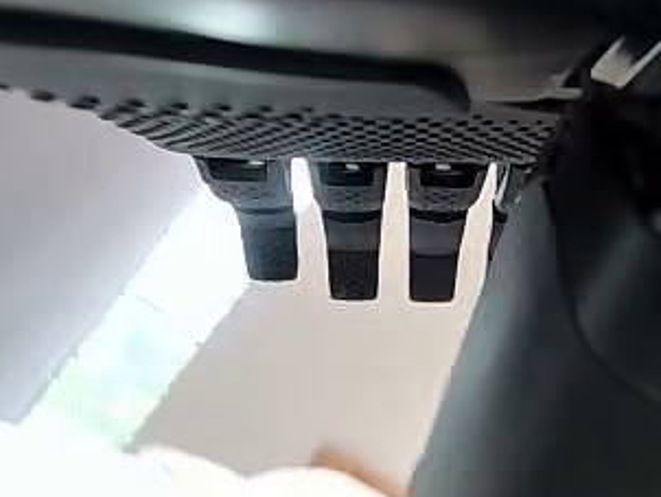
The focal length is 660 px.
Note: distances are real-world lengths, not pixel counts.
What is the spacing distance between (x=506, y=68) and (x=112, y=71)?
0.123 feet

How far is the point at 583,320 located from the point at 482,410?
0.89 inches

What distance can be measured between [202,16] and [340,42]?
12 millimetres

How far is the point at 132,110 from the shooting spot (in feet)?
0.259

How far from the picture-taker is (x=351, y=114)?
0.255 feet

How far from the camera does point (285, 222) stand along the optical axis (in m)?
0.166

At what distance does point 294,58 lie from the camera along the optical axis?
63 mm

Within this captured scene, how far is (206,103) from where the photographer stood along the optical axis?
76 millimetres

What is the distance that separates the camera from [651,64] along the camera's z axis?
5.8cm

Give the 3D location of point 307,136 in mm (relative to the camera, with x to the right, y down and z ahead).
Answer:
(-3, -15, 90)

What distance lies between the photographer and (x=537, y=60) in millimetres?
61

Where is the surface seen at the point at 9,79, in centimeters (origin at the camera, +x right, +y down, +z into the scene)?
(-3.1, -1.6, 7.1)

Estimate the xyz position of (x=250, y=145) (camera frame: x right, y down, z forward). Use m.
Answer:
(-0.011, -0.014, 0.097)

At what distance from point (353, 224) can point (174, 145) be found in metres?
0.075

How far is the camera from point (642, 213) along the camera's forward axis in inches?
2.59

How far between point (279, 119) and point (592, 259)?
0.131 feet

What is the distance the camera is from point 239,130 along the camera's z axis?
0.088 meters
